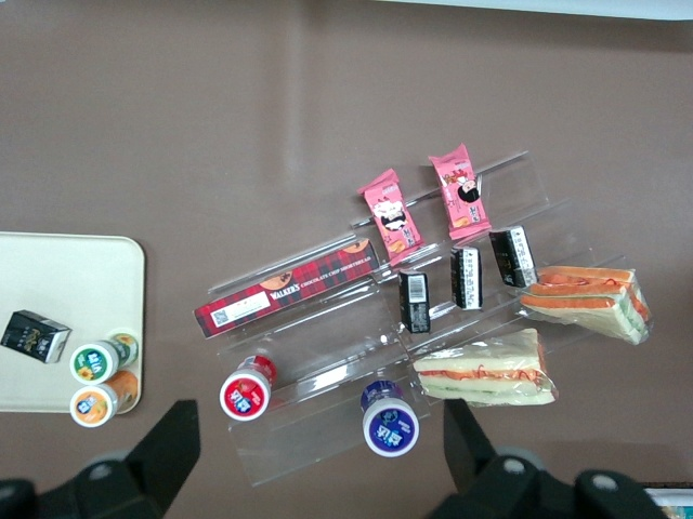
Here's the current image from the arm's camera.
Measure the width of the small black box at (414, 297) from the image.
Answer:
about 3.5 cm
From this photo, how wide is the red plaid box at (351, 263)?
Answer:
about 4.0 cm
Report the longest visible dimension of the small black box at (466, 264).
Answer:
about 7.6 cm
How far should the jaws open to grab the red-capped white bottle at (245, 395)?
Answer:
about 5.2 cm
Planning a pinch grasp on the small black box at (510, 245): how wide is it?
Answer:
about 4.3 cm
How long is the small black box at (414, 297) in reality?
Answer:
about 7.6 cm
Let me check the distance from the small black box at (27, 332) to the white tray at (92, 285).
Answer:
about 10.3 cm
